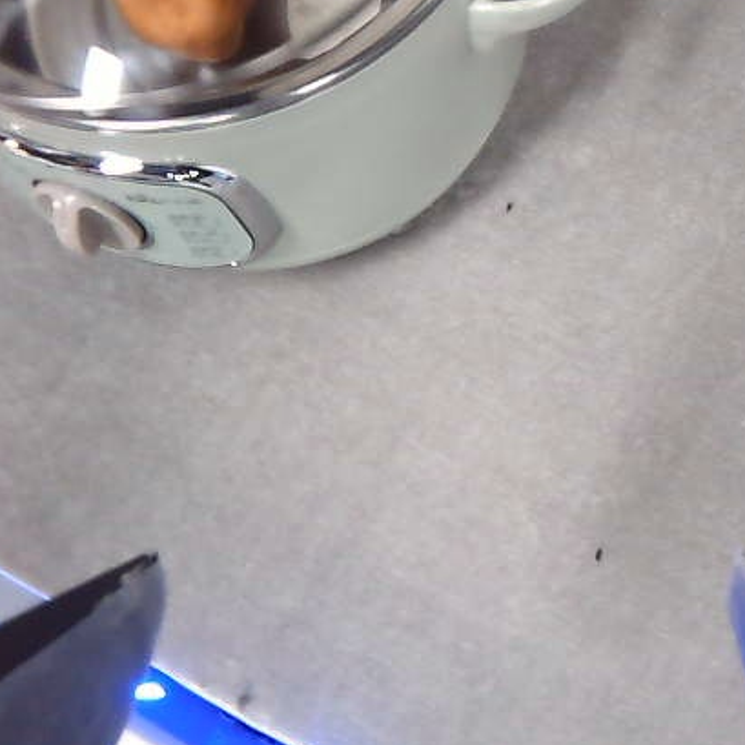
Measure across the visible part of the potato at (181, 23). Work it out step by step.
Physical size: about 4.3 cm
Edge pixels: (130, 23), (246, 23)
Size in pixels = 246 - 130 = 116 px
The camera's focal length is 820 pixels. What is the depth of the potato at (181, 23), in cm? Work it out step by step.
Distance = focal length * physical size / size in pixels = 820 * 4.3 / 116 = 30.4 cm
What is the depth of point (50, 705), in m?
0.081
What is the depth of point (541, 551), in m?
0.363
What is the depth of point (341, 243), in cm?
34.7
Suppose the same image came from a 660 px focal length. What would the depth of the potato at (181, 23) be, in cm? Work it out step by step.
Distance = focal length * physical size / size in pixels = 660 * 4.3 / 116 = 24.5 cm
